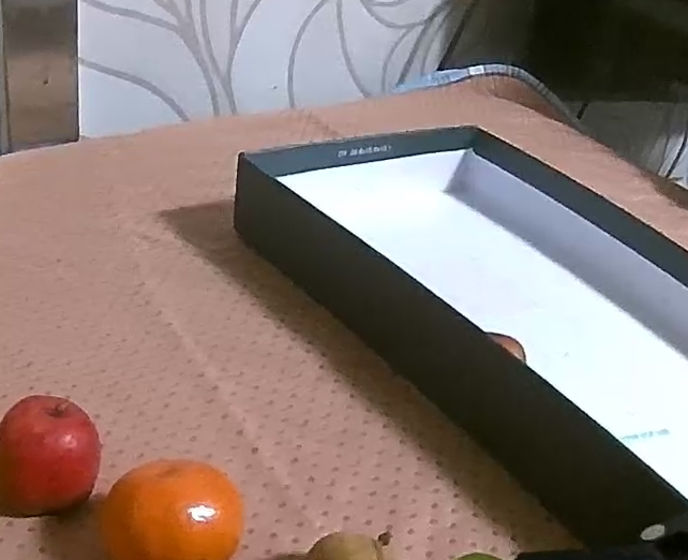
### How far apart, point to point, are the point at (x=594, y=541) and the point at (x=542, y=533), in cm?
About 1.8 cm apart.

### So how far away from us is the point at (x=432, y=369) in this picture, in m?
Close to 0.304 m.

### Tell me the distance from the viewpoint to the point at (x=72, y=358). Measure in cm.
Around 29.2 cm.

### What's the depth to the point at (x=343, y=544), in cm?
Around 21.0 cm.

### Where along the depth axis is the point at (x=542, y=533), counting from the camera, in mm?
It's about 257 mm away.

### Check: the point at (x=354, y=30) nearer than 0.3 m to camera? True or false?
False.

